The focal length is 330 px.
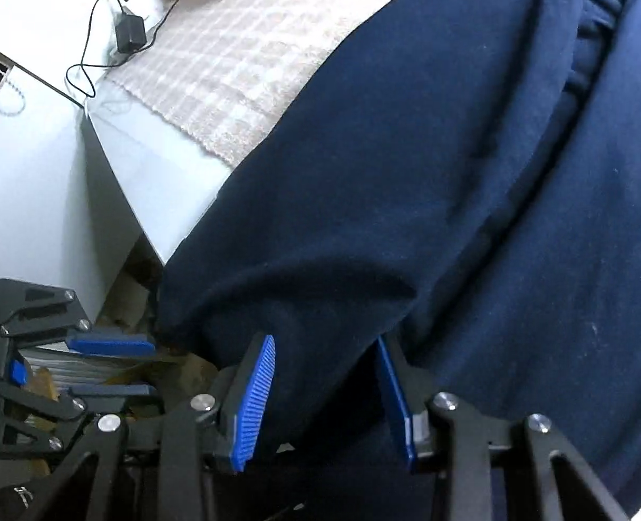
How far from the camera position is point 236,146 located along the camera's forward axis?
0.203 meters

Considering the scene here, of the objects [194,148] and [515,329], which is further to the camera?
[194,148]

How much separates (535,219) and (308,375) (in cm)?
11.4

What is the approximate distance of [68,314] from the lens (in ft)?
0.394

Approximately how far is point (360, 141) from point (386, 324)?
79 mm

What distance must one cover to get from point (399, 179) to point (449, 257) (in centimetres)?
3.7

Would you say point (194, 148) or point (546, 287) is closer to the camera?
point (546, 287)

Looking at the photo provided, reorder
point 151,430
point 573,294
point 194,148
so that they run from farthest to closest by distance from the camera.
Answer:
point 194,148
point 573,294
point 151,430

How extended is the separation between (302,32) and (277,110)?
91mm

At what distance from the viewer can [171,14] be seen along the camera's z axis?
1.344ft

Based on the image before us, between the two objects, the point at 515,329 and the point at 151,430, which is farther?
the point at 515,329

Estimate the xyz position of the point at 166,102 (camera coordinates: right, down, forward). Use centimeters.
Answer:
(-16.1, -16.3, 28.1)

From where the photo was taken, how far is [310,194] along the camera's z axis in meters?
0.134

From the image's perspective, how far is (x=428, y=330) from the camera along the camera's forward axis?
12.0cm

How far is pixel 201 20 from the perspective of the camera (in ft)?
1.079

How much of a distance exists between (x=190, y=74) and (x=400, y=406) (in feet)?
1.132

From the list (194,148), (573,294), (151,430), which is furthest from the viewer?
(194,148)

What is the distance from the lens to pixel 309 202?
0.133 meters

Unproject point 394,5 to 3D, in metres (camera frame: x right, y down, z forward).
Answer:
(0.045, -0.159, 0.152)

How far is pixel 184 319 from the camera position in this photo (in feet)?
0.466

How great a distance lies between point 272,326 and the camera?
5.00 inches

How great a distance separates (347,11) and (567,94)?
177mm

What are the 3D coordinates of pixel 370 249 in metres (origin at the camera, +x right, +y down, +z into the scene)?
(0.018, -0.004, 0.116)
